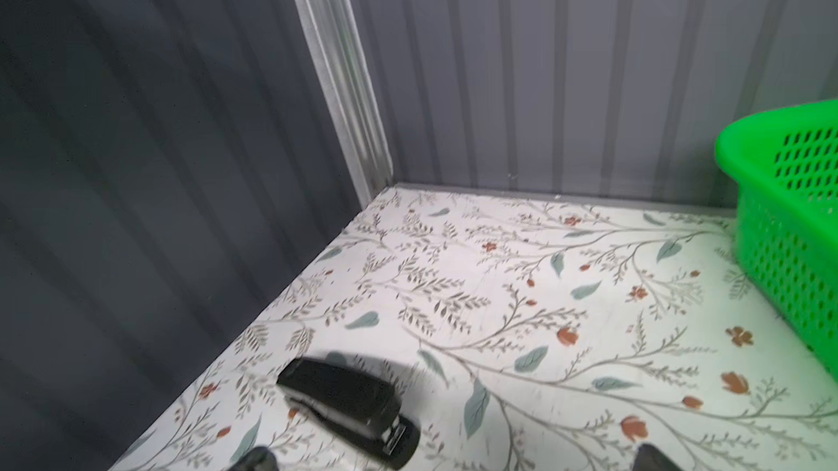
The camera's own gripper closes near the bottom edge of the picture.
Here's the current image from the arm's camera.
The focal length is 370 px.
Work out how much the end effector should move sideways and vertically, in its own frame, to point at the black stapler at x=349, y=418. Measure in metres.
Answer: Left 0.057 metres / down 0.085 metres.
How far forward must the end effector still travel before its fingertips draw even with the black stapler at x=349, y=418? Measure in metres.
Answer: 0.086 metres.
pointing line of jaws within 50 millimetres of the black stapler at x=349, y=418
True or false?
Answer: false
